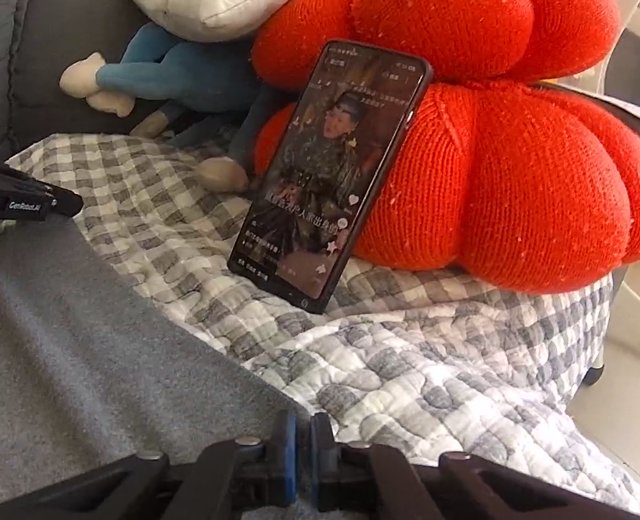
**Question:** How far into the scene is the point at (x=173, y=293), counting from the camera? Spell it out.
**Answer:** ten inches

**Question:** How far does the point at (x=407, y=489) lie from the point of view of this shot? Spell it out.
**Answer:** three inches

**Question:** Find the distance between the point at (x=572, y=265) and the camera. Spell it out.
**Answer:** nine inches

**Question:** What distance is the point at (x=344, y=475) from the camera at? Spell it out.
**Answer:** three inches

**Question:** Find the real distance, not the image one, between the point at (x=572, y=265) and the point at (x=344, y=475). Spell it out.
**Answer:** eight inches

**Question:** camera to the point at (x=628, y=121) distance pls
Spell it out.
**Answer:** sixteen inches

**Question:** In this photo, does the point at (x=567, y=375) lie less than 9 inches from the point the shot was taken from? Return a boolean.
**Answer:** false

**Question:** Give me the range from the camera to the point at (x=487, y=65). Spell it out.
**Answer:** twelve inches

